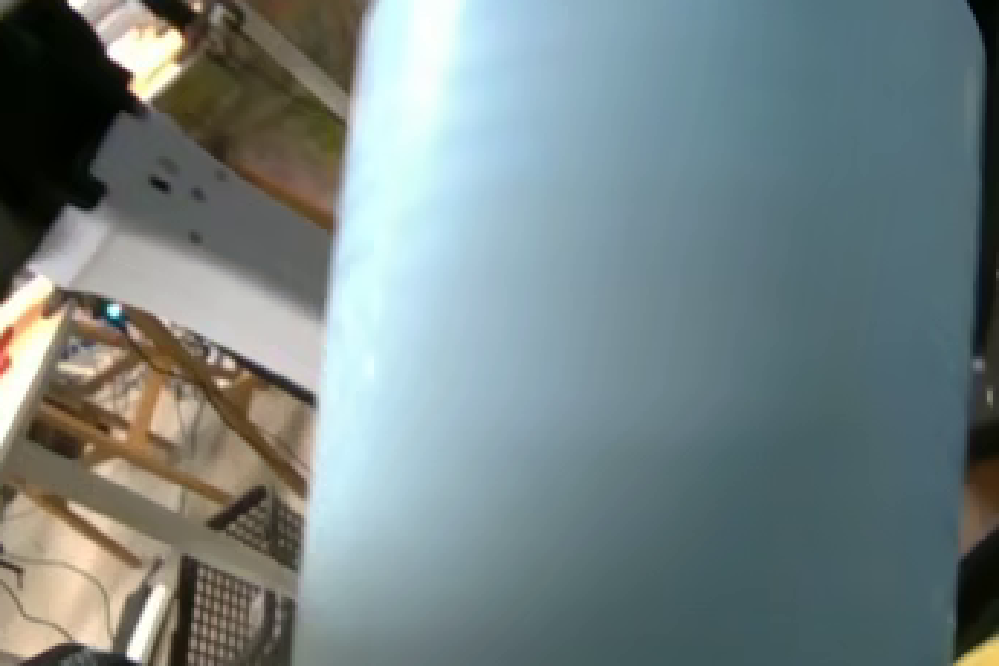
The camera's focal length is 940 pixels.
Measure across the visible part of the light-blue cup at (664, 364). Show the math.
Physical size ~ 5.9 cm
Endpoints: (328, 339), (967, 387)
Apparent size = sqrt((967 - 328)**2 + (387 - 339)**2) = 641 px
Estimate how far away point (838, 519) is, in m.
0.072
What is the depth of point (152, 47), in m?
2.013
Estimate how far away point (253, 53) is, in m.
2.052
